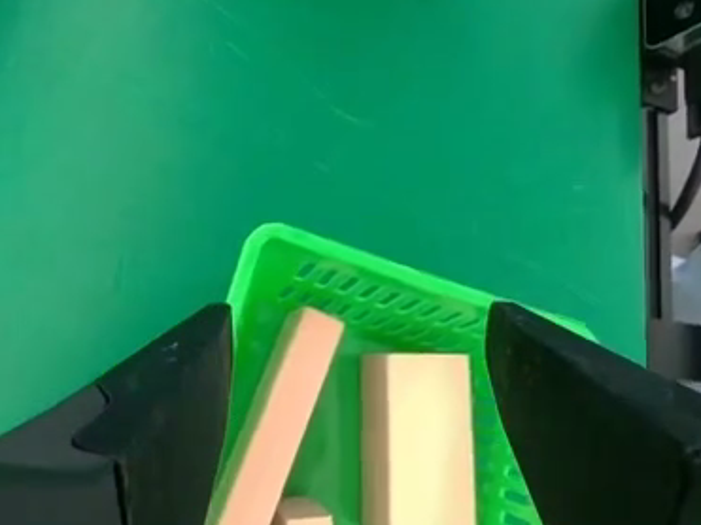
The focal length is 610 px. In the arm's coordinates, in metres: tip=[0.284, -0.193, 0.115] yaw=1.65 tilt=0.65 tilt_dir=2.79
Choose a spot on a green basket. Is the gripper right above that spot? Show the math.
Green basket: at (318, 255)
Where the gripper would land: (256, 355)
Gap right in the image ≈ 0.010 m
Gap up in the image ≈ 0.025 m
Image right, in the arm's axes = (cos(yaw), sin(yaw)) = (cos(1.65), sin(1.65)) = (-0.079, 0.997)
Image up, in the arm's axes = (-sin(yaw), cos(yaw)) = (-0.997, -0.079)
Move = gap right * image right + gap up * image up = 0.010 * (-0.079, 0.997) + 0.025 * (-0.997, -0.079) = (-0.026, 0.008) m
Target = tip + move = (0.284, -0.193) + (-0.026, 0.008) = (0.258, -0.185) m
Distance to move = sqrt((-0.026)^2 + 0.008^2) = 0.027 m
Lined up (within 0.02 m)? 0.027 >= 0.02, so no
